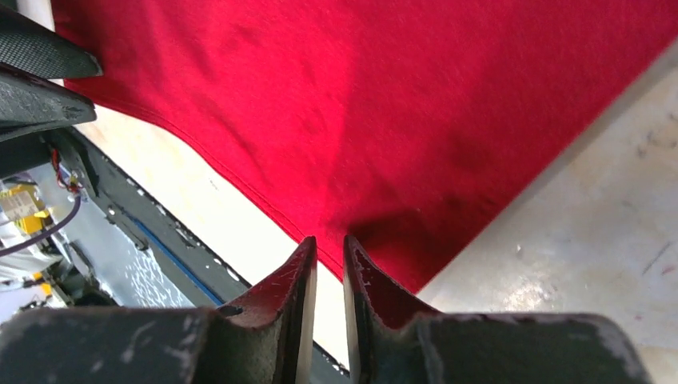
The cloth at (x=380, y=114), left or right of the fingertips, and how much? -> The lateral move that lines the hand up with the cloth at (x=380, y=114) is 1.7 centimeters to the right.
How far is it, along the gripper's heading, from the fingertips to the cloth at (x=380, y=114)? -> The approach depth from the fingertips to the cloth at (x=380, y=114) is about 1.3 centimeters.
